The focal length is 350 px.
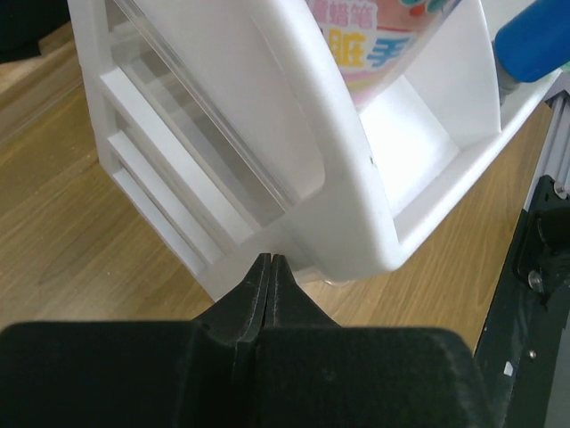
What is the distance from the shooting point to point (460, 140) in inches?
7.08

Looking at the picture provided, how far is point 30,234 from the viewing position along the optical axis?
0.865 feet

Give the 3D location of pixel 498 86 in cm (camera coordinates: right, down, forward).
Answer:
(10.3, -6.4, 16.9)

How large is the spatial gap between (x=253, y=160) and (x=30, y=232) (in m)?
0.229

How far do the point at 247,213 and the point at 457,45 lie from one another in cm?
12.7

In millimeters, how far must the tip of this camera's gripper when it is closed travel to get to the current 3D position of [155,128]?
93

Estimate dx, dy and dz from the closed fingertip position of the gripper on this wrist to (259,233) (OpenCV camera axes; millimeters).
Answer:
(-6, -12, 8)

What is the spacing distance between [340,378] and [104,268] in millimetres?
291

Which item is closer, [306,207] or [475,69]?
[306,207]

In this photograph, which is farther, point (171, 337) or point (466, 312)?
point (466, 312)

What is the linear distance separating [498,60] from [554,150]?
55.9cm

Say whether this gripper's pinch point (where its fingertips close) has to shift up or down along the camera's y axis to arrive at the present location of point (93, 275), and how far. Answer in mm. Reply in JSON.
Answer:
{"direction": "down", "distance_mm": 26}

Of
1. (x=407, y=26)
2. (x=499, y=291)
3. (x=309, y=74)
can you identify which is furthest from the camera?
(x=499, y=291)

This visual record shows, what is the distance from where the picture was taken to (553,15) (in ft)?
0.471

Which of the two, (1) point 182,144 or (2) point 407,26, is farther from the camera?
(1) point 182,144

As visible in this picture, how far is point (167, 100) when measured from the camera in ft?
0.589

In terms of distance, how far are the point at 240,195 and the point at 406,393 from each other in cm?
15.6

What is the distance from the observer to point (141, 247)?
0.293m

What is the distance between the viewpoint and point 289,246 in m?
0.144

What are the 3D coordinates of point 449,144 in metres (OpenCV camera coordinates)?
(0.085, -0.038, 0.182)

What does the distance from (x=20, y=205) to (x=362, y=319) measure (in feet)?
1.046

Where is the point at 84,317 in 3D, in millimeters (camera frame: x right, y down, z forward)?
(-155, 76, 264)

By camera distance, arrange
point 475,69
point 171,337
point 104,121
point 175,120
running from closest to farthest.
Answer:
point 171,337 < point 475,69 < point 175,120 < point 104,121

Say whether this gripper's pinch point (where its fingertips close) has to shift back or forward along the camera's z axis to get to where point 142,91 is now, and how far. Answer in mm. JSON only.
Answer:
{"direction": "forward", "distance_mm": 32}

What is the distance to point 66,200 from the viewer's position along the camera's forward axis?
0.279m

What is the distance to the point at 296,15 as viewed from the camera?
78mm

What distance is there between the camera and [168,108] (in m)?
0.181
